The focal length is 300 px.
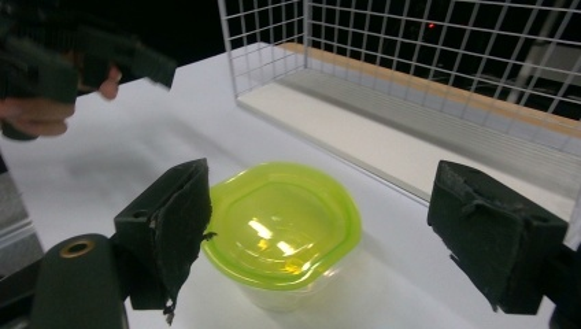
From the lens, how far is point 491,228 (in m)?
0.07

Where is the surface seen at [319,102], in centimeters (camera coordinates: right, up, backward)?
(4.2, 8.7, -41.9)

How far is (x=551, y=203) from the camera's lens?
0.853ft

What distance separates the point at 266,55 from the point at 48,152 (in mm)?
414

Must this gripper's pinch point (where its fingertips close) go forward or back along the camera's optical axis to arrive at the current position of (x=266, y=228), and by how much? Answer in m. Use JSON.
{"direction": "forward", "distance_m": 0.081}

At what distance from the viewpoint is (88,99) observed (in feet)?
1.55

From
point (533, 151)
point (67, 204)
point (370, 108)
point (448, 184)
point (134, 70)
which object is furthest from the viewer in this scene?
point (370, 108)

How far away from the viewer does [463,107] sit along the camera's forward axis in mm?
404

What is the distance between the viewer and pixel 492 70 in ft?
1.35

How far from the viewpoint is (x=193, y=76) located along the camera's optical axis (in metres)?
0.54

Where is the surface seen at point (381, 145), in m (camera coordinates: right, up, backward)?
(0.103, 0.020, -0.335)

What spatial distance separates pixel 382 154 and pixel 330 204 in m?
0.14

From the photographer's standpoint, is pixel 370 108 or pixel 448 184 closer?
pixel 448 184

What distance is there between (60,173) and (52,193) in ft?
0.12

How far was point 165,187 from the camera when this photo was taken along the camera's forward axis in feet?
0.22

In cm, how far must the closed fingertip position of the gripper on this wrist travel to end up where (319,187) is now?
10.7

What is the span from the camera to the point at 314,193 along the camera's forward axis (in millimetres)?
215

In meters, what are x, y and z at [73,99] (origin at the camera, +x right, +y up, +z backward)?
(-0.125, 0.037, -0.170)

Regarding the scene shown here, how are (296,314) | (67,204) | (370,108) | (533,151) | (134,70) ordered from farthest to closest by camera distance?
(370,108)
(533,151)
(67,204)
(134,70)
(296,314)

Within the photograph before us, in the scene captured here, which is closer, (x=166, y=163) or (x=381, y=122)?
(x=166, y=163)

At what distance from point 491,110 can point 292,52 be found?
0.38 m

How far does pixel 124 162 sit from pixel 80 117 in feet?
0.51

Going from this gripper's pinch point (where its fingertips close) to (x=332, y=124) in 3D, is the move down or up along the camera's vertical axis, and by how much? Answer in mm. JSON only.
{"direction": "up", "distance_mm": 57}

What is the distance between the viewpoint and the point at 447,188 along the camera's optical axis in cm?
8.7

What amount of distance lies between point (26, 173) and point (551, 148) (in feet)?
1.91

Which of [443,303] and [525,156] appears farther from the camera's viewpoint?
[525,156]

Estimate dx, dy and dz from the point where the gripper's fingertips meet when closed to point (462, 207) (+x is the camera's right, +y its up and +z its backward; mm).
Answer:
(38, -5, 33)
